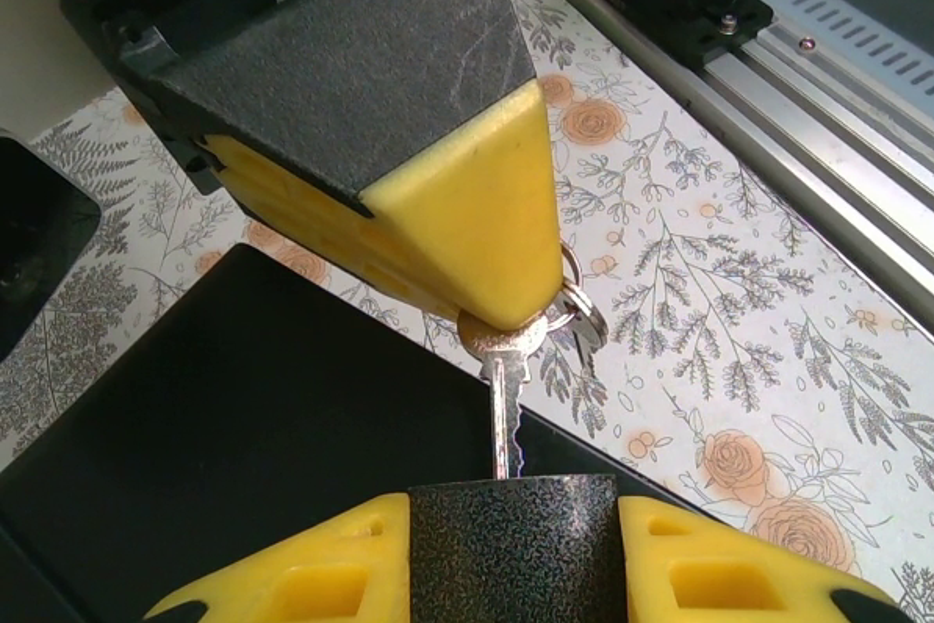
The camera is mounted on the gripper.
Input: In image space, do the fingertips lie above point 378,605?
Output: Yes.
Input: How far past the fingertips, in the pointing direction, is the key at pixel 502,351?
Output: Looks like 25 millimetres.
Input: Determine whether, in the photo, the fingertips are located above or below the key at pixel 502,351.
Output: In the photo, the fingertips are below the key at pixel 502,351.
